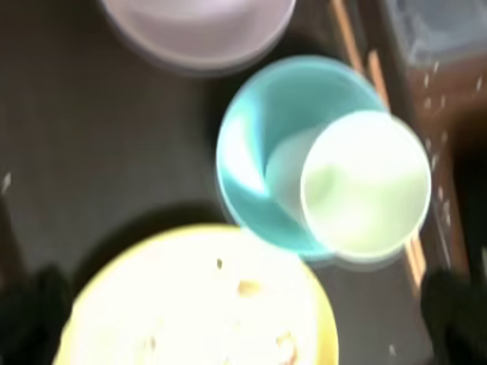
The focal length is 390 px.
Input: To point the jaws dead-on at the chopstick at (355, 59), how much should they move horizontally and vertically in the gripper's frame?
Output: right: 3.3 inches / up: 0.2 inches
Input: Determine how far the end effector tips are from the light blue bowl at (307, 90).
Output: approximately 6.8 inches
